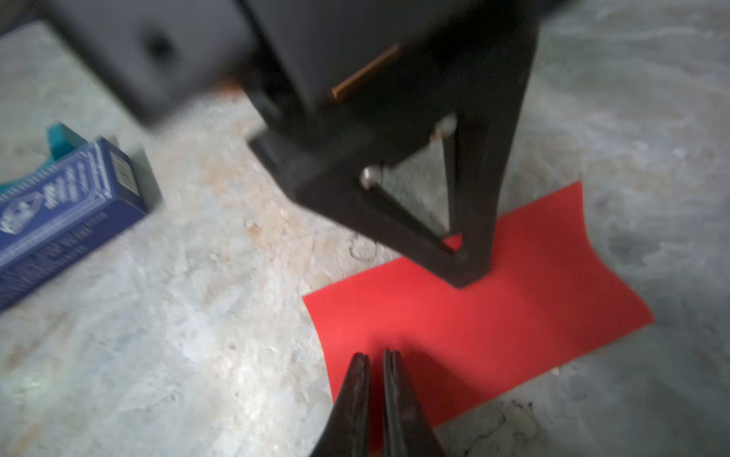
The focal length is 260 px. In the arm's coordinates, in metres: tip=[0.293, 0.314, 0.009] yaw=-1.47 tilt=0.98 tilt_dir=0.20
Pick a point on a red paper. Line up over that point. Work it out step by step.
Red paper: pixel (477, 338)
Where the gripper would land: (374, 372)
Offset right in the picture ~ 0.040 m
Offset up in the picture ~ 0.011 m
Picture right, in the arm's axes = (cos(yaw), sin(yaw)) = (cos(-1.47), sin(-1.47)) = (0.101, -0.995)
Picture up, in the arm's axes = (-sin(yaw), cos(yaw)) = (0.995, 0.101)
Move = offset right * picture right + offset up * picture up = 0.040 * (0.101, -0.995) + 0.011 * (0.995, 0.101) = (0.015, -0.039) m
Goal = tip + move = (0.293, 0.314) + (0.015, -0.039) = (0.308, 0.275) m
Distance to move = sqrt(0.015**2 + (-0.039)**2) = 0.042 m
Already lined up (within 0.02 m)? 0.042 >= 0.02, so no
